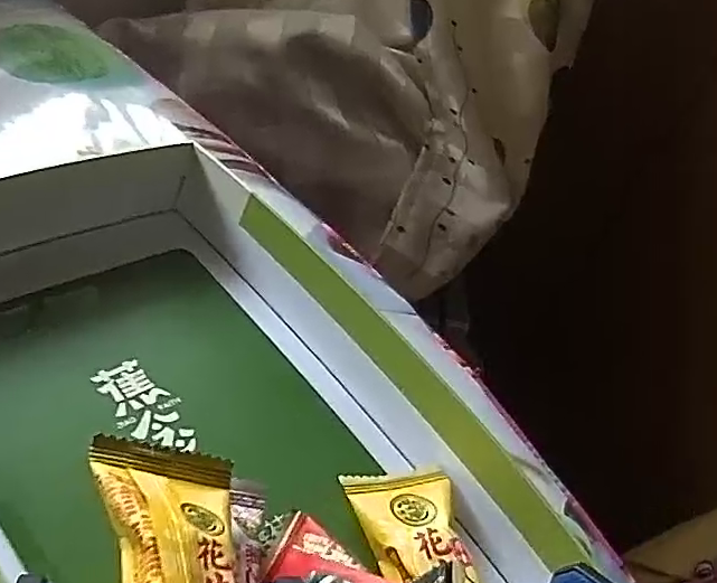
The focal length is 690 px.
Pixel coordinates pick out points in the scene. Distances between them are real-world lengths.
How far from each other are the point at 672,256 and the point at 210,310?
0.73 metres

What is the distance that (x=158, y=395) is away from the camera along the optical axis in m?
0.21

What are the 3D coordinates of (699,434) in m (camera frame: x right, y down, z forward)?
(0.464, 0.158, 0.823)

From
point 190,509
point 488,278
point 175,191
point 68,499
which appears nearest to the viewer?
point 190,509

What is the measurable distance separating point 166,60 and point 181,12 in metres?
0.07

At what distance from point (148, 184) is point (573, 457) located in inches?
32.52

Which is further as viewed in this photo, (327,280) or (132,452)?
(327,280)

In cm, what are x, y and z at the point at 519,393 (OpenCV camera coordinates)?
(23.3, 13.4, 95.9)

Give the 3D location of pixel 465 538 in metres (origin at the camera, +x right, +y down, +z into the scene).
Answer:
(0.039, 0.081, 0.222)

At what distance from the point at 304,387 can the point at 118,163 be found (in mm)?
108

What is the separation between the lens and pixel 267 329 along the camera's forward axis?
25.4 centimetres

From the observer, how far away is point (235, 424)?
21.6 cm

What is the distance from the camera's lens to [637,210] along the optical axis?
85.8cm

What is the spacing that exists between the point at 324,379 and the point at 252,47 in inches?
16.77

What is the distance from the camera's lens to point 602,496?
92.5cm

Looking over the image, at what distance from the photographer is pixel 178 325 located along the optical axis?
0.24m

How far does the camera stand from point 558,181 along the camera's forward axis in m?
0.81

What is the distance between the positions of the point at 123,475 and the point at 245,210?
0.14 meters

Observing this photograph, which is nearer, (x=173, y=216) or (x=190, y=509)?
(x=190, y=509)

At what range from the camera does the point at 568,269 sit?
0.91 metres

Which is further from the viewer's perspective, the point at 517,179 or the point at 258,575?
the point at 517,179

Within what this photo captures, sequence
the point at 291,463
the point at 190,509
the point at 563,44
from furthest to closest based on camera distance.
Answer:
the point at 563,44, the point at 291,463, the point at 190,509

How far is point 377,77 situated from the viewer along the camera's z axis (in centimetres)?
61.4
